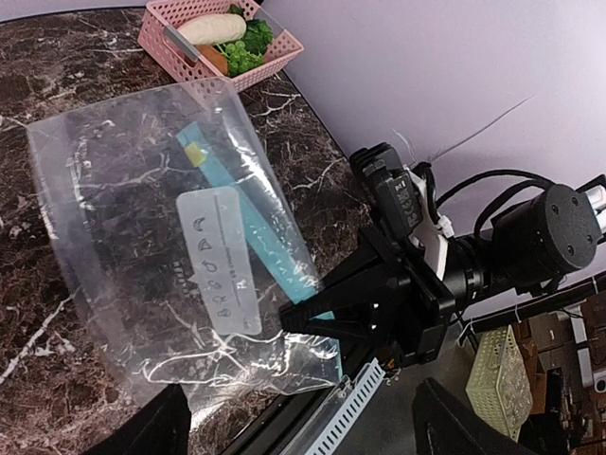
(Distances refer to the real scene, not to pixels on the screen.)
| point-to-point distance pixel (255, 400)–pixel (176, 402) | 12.4 inches |
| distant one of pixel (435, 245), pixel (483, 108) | pixel (483, 108) |
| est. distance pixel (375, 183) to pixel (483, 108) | 21.6 inches |
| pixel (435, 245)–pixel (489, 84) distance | 20.7 inches |
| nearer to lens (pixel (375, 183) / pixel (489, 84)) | pixel (375, 183) |
